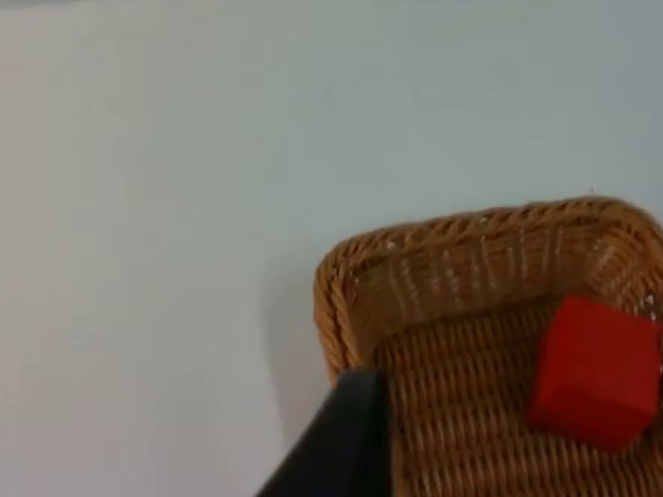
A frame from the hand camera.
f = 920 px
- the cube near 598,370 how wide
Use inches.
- I'd put it at 2.5 in.
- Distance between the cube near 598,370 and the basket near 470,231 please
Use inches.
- I get 3.7 in.
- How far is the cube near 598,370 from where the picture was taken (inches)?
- About 17.0 in from the camera.
